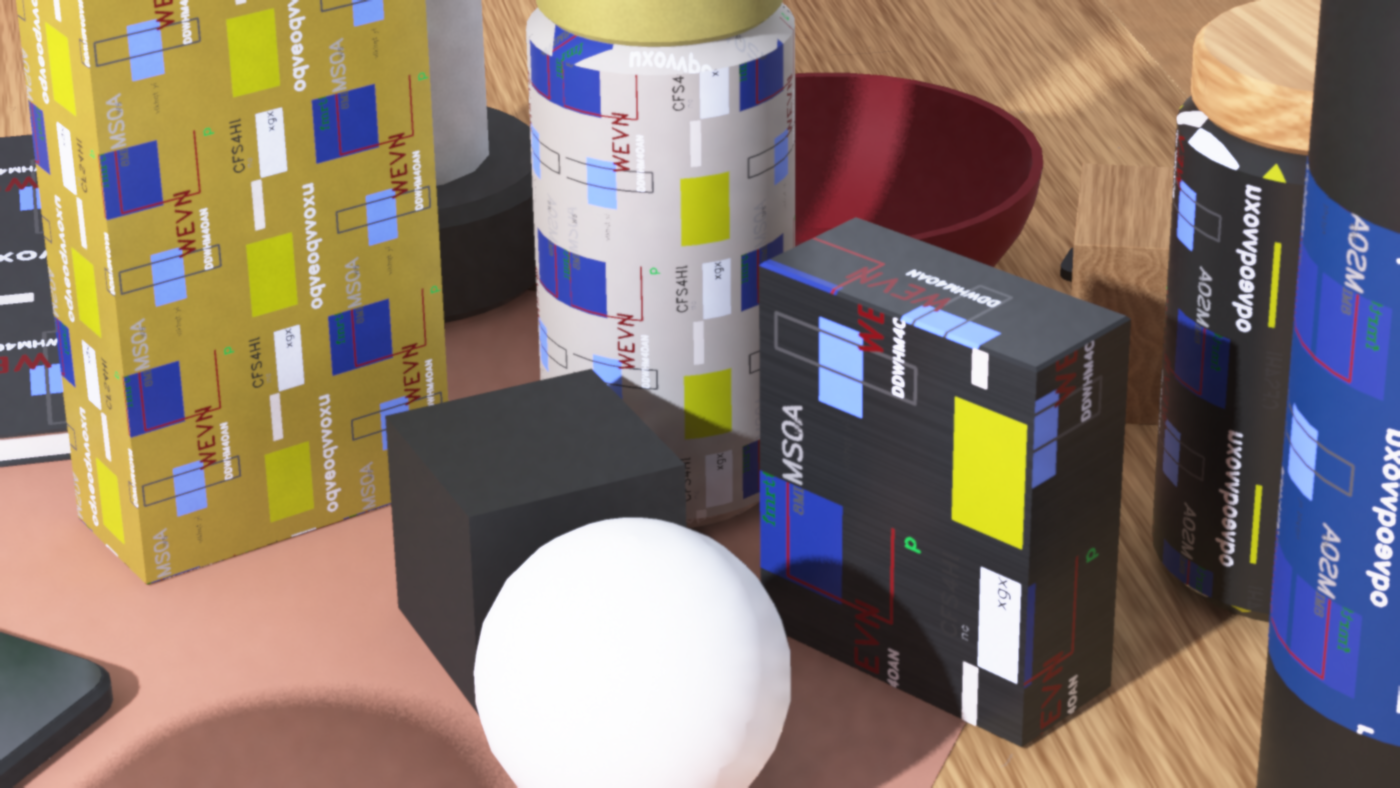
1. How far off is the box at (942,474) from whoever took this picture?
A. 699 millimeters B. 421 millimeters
A. 699 millimeters
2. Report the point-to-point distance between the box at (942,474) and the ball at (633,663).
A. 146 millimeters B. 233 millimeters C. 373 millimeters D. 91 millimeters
D. 91 millimeters
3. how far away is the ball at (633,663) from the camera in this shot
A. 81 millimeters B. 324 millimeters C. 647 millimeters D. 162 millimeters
C. 647 millimeters
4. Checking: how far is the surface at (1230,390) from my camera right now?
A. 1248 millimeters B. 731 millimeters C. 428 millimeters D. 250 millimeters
B. 731 millimeters
